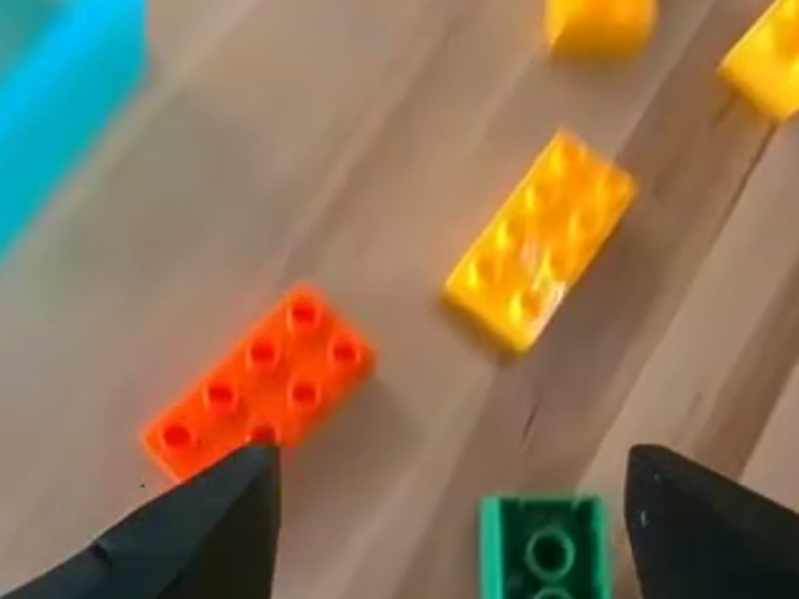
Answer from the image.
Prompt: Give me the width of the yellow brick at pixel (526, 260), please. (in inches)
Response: Probably around 1.2 inches.

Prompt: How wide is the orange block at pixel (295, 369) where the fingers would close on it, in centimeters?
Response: Just about 3.0 centimeters.

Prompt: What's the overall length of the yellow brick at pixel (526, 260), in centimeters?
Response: My estimate is 6.6 centimeters.

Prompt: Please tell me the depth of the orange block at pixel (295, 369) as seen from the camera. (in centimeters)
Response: About 23.1 centimeters from the camera.

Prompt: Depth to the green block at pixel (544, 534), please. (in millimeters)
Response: Maybe 227 millimeters.

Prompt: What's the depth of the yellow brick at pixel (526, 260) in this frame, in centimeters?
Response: It's 24.9 centimeters away.

